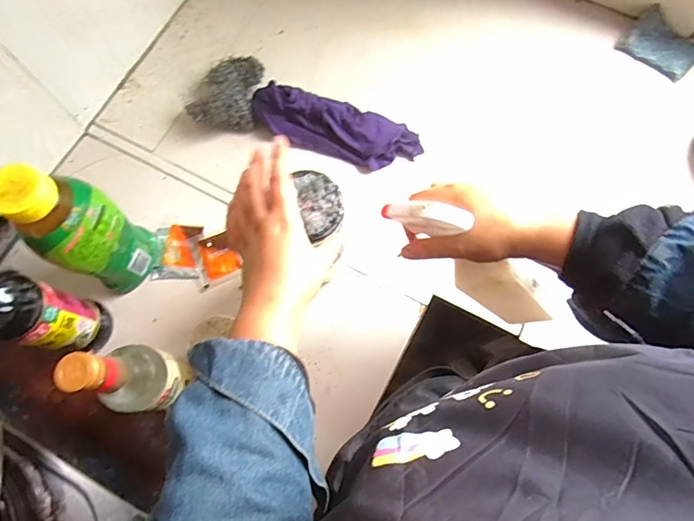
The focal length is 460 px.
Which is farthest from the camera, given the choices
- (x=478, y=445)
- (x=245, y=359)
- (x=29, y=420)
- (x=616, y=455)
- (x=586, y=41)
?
(x=586, y=41)

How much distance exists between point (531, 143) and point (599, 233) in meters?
0.46

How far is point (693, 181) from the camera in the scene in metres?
0.64

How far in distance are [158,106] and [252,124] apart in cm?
15.9

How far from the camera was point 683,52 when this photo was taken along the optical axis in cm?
67.0

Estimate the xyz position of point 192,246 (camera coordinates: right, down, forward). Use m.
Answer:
(-0.213, -0.019, 0.636)

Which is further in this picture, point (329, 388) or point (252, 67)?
point (252, 67)

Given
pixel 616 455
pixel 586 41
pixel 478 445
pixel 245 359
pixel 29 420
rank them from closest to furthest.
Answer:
1. pixel 616 455
2. pixel 478 445
3. pixel 245 359
4. pixel 29 420
5. pixel 586 41

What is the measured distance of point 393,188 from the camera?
0.67m

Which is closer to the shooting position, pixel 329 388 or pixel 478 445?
pixel 478 445

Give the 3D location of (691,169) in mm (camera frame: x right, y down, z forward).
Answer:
(480, -127, 642)

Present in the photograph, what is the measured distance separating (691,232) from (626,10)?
0.55m

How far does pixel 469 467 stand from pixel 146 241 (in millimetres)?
535

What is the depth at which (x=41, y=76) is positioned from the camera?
0.60 metres

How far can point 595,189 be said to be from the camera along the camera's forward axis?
72.5 cm

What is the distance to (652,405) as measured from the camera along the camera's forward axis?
200 mm

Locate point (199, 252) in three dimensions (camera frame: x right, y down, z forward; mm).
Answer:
(-202, -11, 634)

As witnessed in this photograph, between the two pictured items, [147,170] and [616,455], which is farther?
[147,170]

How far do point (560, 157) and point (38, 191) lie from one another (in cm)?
71.5

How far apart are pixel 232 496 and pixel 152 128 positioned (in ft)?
1.96

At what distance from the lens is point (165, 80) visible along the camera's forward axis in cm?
72.6

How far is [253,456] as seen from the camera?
0.29 metres

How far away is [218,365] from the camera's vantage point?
32.1 cm
